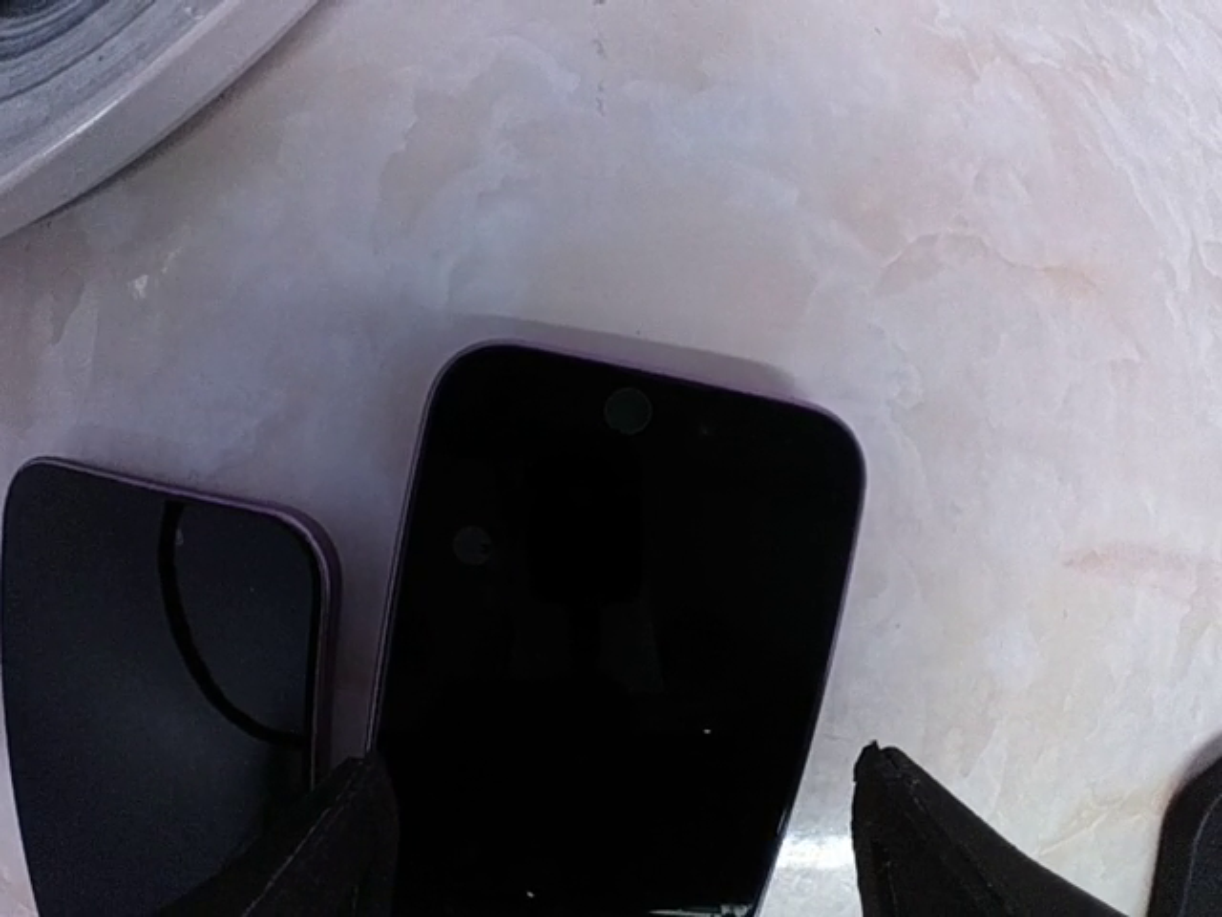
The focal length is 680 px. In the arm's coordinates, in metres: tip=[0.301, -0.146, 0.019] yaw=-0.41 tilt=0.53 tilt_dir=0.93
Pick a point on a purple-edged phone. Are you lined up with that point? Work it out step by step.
Purple-edged phone: at (611, 633)
Where the gripper would land: (615, 775)
Error right in the picture ≈ -0.001 m
Error up in the picture ≈ 0.024 m
Picture right, in the arm's axes = (cos(yaw), sin(yaw)) = (cos(-0.41), sin(-0.41)) = (0.917, -0.399)
Picture up, in the arm's axes = (-sin(yaw), cos(yaw)) = (0.399, 0.917)
Move = error right * picture right + error up * picture up = -0.001 * (0.917, -0.399) + 0.024 * (0.399, 0.917) = (0.009, 0.022) m
Goal = tip + move = (0.301, -0.146) + (0.009, 0.022) = (0.310, -0.124) m
Length of the move = sqrt(0.009^2 + 0.022^2) = 0.024 m
Lined up (within 0.02 m)? 0.024 >= 0.02, so no
